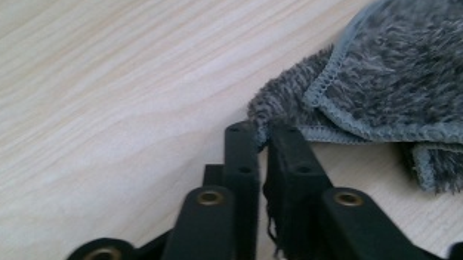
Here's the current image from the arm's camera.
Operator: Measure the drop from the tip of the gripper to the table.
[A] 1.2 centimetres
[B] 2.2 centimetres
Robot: B
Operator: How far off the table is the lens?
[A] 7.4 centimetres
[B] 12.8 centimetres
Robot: B
